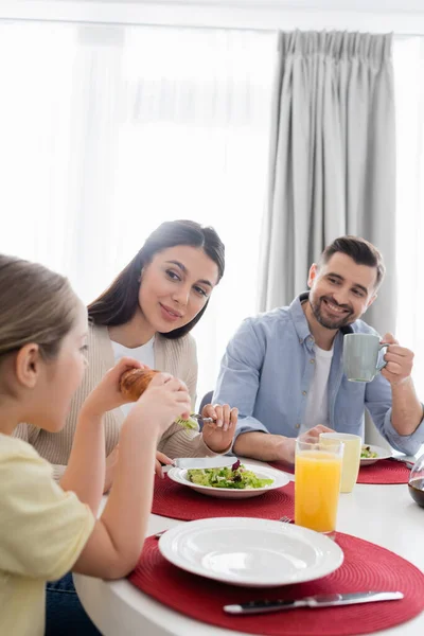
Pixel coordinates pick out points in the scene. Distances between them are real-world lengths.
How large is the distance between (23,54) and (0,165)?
0.65 meters

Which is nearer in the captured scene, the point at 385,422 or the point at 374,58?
the point at 385,422

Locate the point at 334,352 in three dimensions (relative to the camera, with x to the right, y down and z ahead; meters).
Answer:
(0.45, 0.13, 2.20)

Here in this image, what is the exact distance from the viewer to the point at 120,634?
73 centimetres

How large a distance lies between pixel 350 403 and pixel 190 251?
859mm

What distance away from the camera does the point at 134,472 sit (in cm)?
84

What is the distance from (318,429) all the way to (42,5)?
290cm

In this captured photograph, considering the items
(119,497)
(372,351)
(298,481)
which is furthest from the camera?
(372,351)

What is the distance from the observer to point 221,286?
339 cm

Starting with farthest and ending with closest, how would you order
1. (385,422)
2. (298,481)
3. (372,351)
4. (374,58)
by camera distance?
(374,58), (385,422), (372,351), (298,481)

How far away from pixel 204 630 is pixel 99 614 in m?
0.18

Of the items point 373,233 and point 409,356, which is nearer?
point 409,356

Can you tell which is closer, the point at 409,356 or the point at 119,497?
the point at 119,497

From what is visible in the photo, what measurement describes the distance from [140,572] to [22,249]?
291 cm

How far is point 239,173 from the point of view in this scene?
135 inches

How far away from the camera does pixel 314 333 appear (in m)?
2.28

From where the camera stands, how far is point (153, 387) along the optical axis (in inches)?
36.5

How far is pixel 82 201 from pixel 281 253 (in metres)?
1.17

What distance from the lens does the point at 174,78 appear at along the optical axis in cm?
344

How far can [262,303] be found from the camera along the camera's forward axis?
3309mm

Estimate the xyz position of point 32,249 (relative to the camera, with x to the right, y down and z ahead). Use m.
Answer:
(-1.02, -0.39, 3.43)

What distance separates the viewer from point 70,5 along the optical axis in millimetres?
3262

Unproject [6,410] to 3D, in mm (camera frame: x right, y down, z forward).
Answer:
(-305, 138, 896)
